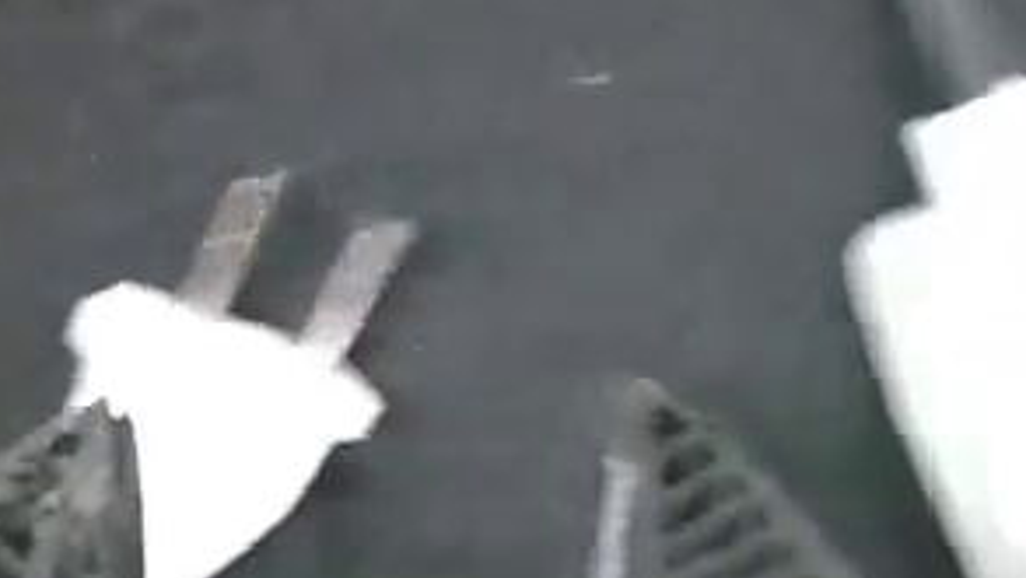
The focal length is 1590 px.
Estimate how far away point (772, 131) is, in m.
0.14
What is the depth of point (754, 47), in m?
0.14
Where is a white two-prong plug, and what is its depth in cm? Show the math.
Position in the image: (232, 404)
Edge pixels: (67, 340), (282, 521)
Size in pixels = √((282 − 67)² + (521 − 340)²) = 281 px
Physical size ≈ 2.5 cm
Distance = focal length × physical size ÷ size in pixels = 1590 × 2.5 ÷ 281 = 14.1 cm
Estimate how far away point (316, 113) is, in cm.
14.2
